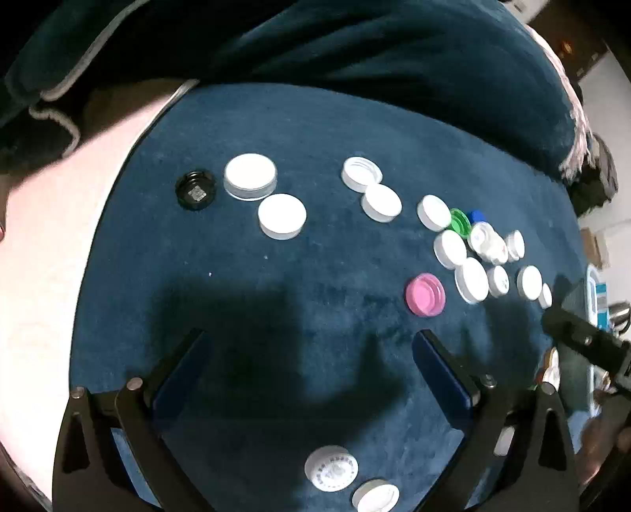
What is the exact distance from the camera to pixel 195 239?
0.461ft

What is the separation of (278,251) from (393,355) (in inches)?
3.98

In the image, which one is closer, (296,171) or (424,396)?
(424,396)

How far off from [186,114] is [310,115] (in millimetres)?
125

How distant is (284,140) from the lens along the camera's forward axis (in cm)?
19.1

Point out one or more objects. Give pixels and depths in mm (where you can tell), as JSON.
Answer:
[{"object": "black cap", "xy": [196, 190], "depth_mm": 150}, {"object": "pink cap", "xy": [425, 294], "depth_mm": 159}, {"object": "folded dark blanket", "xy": [355, 47]}, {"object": "green cap", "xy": [460, 221], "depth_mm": 201}, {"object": "dark blue cloth", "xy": [316, 130], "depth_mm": 205}]

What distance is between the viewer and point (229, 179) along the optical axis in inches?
5.94

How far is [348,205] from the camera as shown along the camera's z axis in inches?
7.02

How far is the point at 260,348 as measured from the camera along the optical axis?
12.8 cm

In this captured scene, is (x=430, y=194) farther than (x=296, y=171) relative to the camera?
Yes

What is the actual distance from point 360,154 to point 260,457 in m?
0.247

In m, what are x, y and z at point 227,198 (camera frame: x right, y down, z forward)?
(-0.060, -0.045, 0.157)

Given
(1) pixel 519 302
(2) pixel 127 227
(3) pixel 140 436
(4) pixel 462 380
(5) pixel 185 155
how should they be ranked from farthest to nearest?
1. (1) pixel 519 302
2. (5) pixel 185 155
3. (2) pixel 127 227
4. (4) pixel 462 380
5. (3) pixel 140 436

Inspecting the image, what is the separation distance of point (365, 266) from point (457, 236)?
3.76 inches

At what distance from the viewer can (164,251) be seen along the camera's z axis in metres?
0.132

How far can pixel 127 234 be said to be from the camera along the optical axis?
5.03 inches

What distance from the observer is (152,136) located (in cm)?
16.0

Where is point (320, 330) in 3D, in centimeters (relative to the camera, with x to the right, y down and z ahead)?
(0.4, 4.0, 14.0)
